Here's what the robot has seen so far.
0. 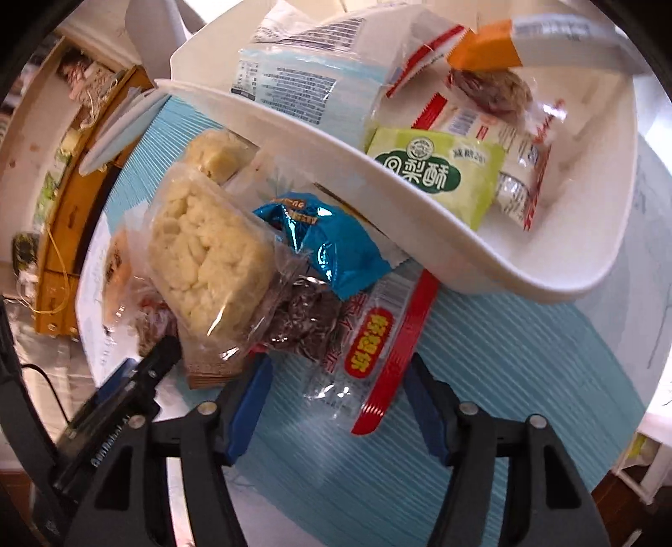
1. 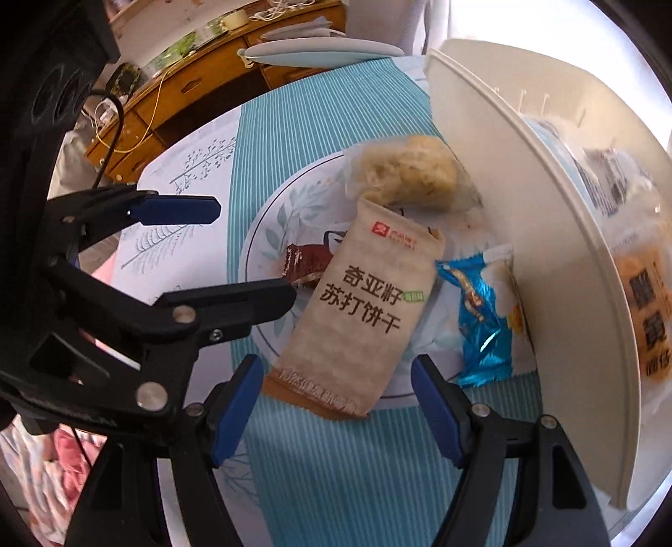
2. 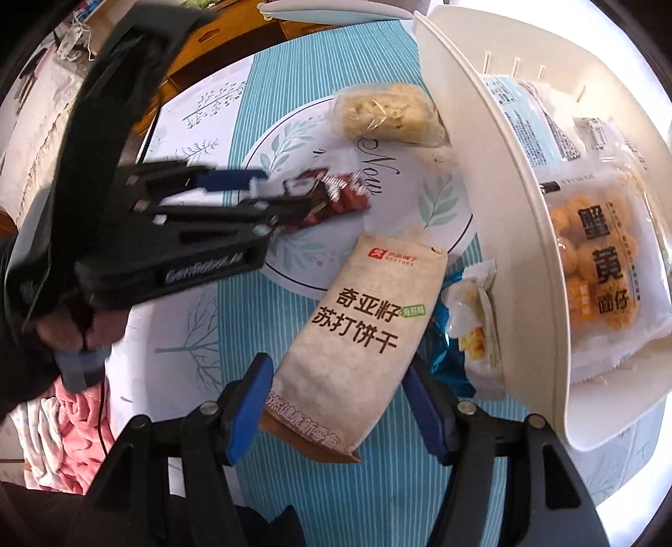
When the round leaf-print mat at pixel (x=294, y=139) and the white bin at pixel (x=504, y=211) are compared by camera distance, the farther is the round leaf-print mat.
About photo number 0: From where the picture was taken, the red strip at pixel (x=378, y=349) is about 11.2cm away.
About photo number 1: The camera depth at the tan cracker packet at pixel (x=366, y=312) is 13.8cm.
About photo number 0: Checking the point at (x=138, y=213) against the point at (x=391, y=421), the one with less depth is the point at (x=391, y=421).
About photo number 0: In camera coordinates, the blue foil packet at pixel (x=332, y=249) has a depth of 10.9cm.
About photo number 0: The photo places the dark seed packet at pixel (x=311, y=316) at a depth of 12.1cm.
